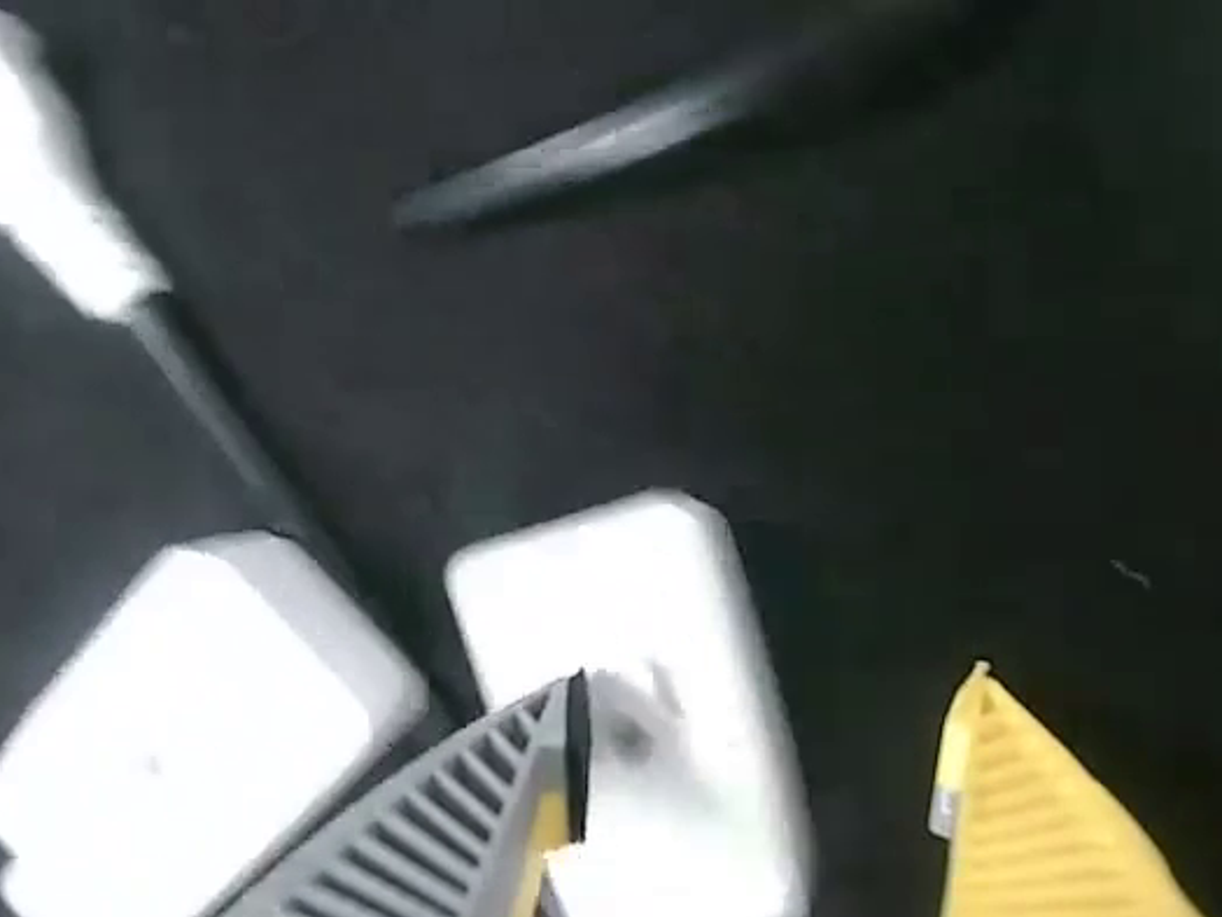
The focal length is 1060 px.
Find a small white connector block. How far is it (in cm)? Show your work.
Position in the image: (236, 687)
Edge pixels: (4, 897), (339, 589)
Apparent size = sqrt((339 - 4)^2 + (897 - 589)^2) = 455 px
Physical size ≈ 5.3 cm
Depth = focal length * physical size / apparent size = 1060 * 5.3 / 455 = 12.3 cm
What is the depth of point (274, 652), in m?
0.118
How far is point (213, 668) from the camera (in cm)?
11.9
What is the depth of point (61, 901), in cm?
12.7
